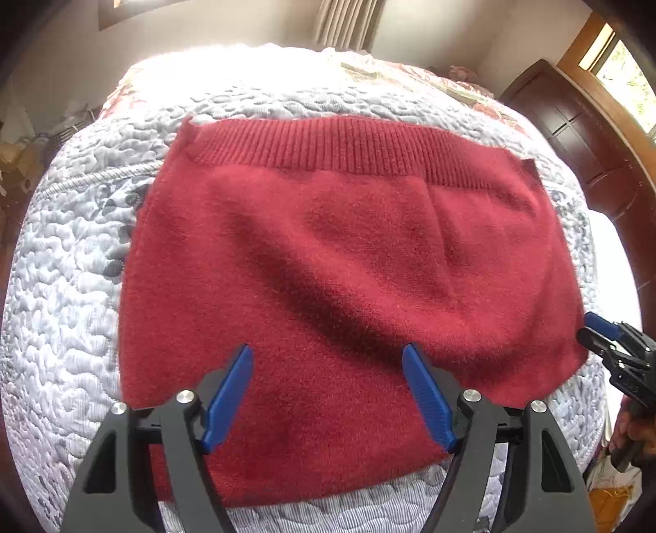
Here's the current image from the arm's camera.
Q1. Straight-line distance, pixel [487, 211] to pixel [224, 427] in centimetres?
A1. about 27.9 centimeters

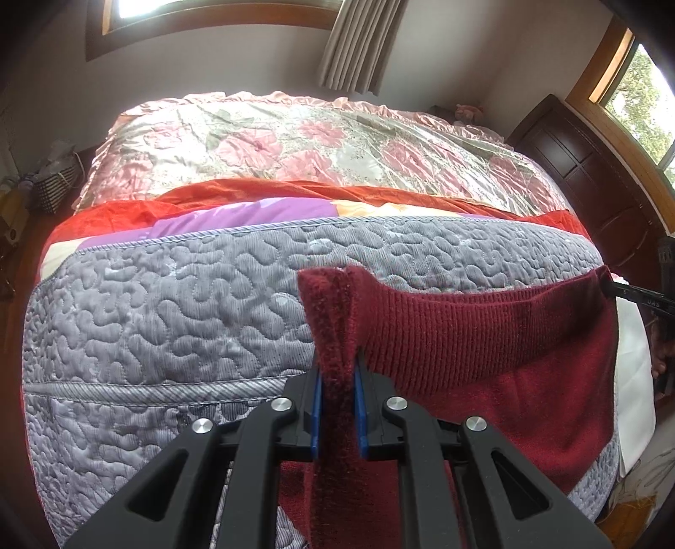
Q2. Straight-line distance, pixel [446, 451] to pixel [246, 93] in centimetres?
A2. about 108.4 centimeters

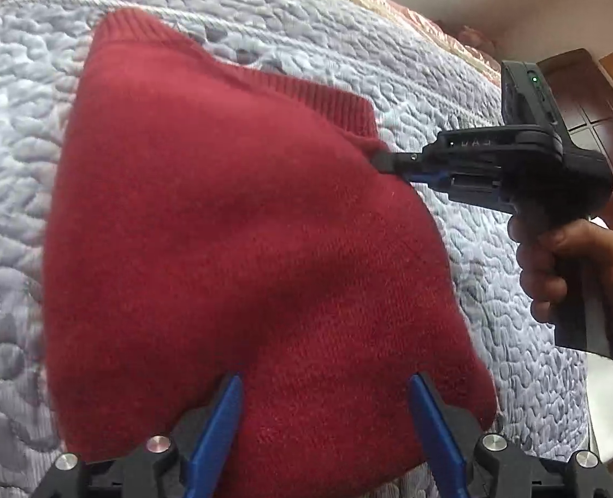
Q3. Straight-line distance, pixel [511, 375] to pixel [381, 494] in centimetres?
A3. about 18.6 centimeters

